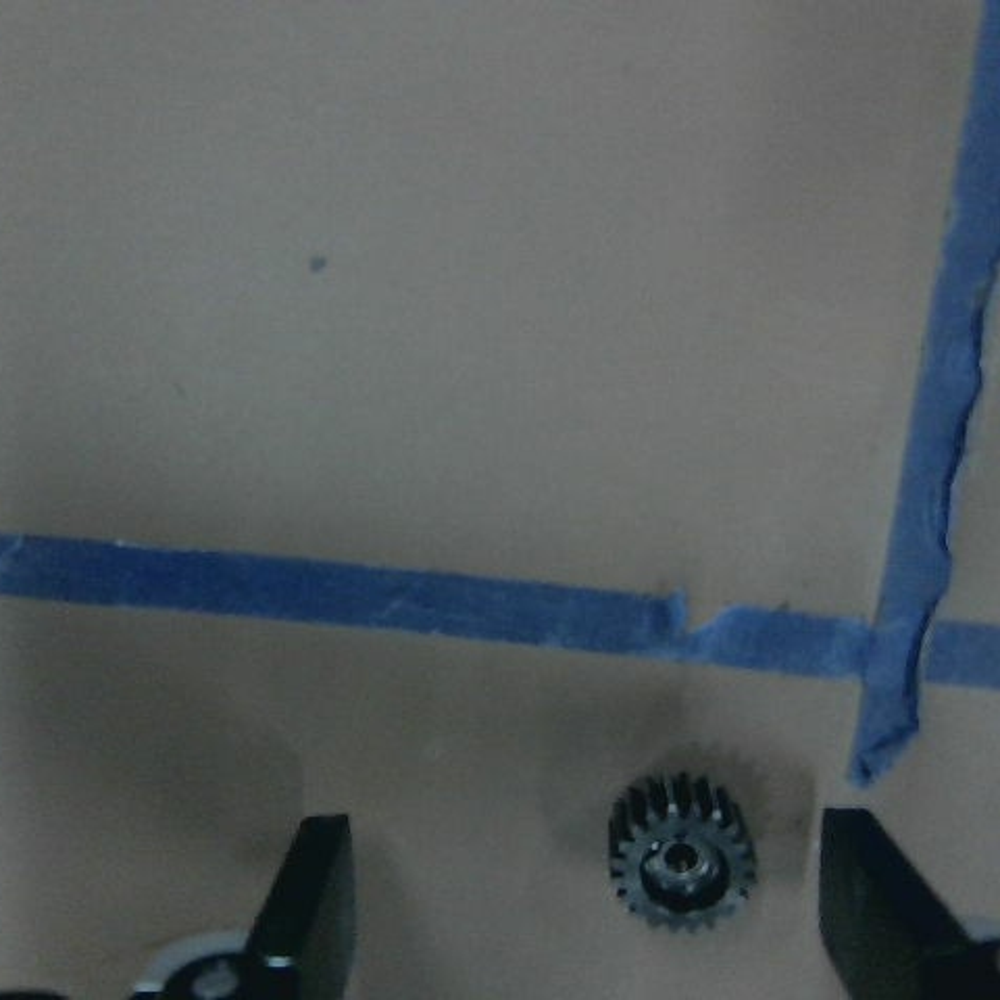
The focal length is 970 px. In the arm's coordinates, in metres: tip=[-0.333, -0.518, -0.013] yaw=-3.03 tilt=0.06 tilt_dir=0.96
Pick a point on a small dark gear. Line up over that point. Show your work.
Small dark gear: at (680, 844)
Going straight down, the gripper lands at: (582, 850)
Offset right in the picture ≈ 0.015 m
Offset up in the picture ≈ 0.007 m
Picture right, in the arm's axes = (cos(yaw), sin(yaw)) = (cos(-3.03), sin(-3.03)) = (-0.994, -0.111)
Picture up, in the arm's axes = (-sin(yaw), cos(yaw)) = (0.111, -0.994)
Move = offset right × picture right + offset up × picture up = 0.015 × (-0.994, -0.111) + 0.007 × (0.111, -0.994) = (-0.014, -0.009) m
New position = tip + move = (-0.333, -0.518) + (-0.014, -0.009) = (-0.347, -0.527) m
Distance to move = √((-0.014)² + (-0.009)²) = 0.017 m
Lined up already (within 0.02 m)? 0.017 < 0.02, so yes
